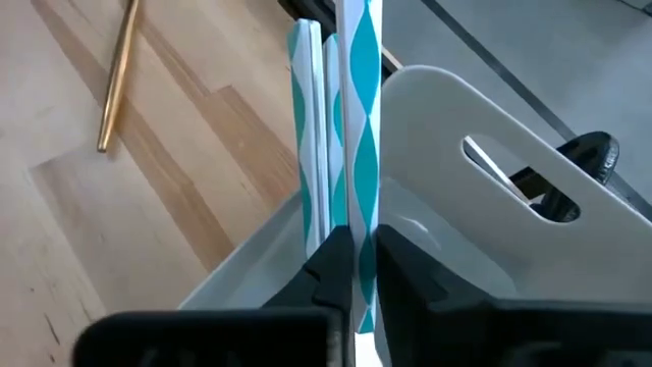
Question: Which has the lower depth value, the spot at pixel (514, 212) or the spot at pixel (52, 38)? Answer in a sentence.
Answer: In this photo, of the spot at pixel (514, 212) and the spot at pixel (52, 38), the one closer to the camera is the spot at pixel (514, 212).

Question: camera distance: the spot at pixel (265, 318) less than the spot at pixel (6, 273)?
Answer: Yes.

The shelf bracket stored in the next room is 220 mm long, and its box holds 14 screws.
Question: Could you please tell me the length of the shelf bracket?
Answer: 220 mm

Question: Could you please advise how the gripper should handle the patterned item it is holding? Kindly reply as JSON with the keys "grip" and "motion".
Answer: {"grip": "firm but gentle, keeping the item upright between the fingers", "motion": "move slowly and avoid knocking the container or the items beside it"}

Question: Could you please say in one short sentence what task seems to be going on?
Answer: The gripper seems to be picking up or putting down a patterned item at a white container.

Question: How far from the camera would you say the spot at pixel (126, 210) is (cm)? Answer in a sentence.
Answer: The picture puts the spot at pixel (126, 210) at a depth of 16.9 centimetres.

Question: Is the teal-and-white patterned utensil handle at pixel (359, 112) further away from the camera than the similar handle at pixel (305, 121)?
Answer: No.

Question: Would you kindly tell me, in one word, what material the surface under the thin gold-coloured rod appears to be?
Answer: Wood

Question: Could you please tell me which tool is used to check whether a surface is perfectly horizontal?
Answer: A spirit level

